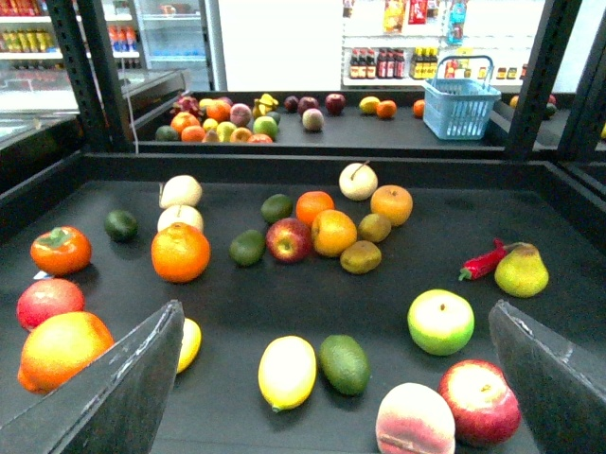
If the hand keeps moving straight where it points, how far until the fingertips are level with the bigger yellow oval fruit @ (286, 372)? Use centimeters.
22
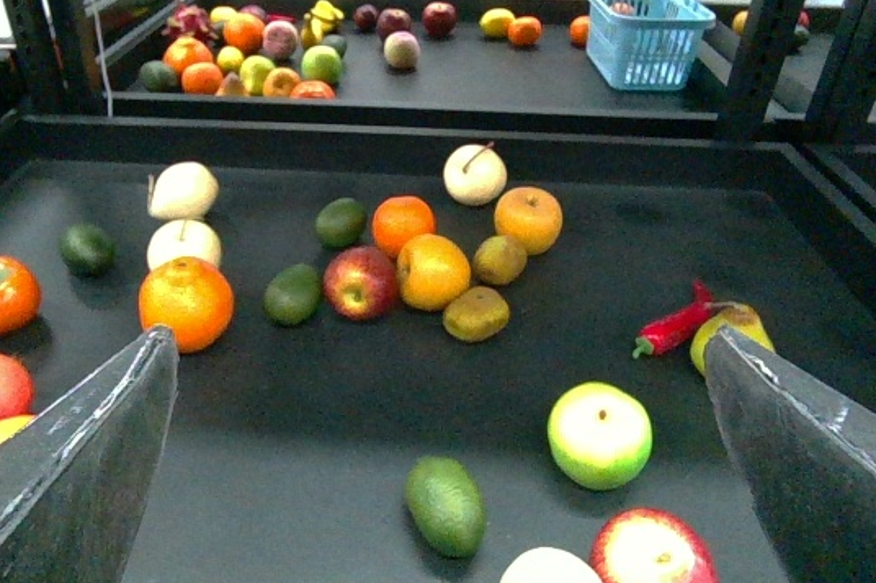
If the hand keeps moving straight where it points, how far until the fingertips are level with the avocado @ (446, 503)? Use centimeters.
24
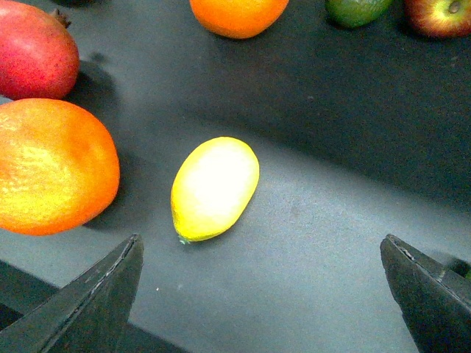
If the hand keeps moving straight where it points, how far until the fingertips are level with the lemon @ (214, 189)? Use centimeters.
10
